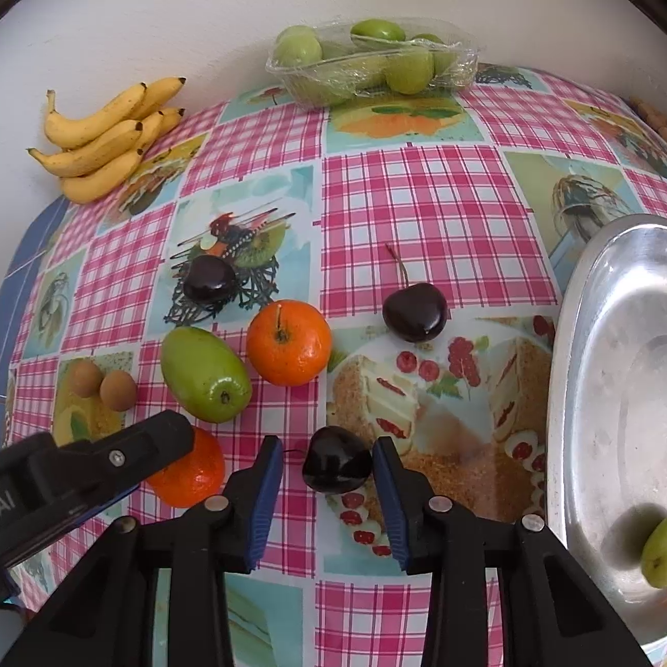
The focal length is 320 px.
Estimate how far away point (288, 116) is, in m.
0.225
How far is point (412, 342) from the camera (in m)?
0.129
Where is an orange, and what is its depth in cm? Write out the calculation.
Pixel: (288, 336)
Opposite edges: (289, 300), (289, 386)
Span in pixels = 386 - 300 = 86 px
Actual span ≈ 3.6 cm
Depth = focal length × actual span / span in pixels = 320 × 3.6 / 86 = 13.4 cm
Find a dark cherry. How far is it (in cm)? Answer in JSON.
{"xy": [339, 459], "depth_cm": 11.5}
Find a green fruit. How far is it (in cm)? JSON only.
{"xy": [205, 376], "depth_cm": 12.6}
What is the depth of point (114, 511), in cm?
15.6
